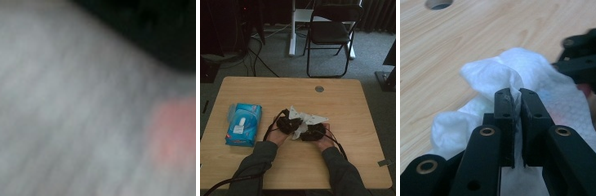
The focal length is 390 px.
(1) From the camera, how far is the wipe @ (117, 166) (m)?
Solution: 0.065 m
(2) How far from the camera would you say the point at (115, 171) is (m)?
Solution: 0.065 m
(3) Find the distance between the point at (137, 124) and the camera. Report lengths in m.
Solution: 0.072 m
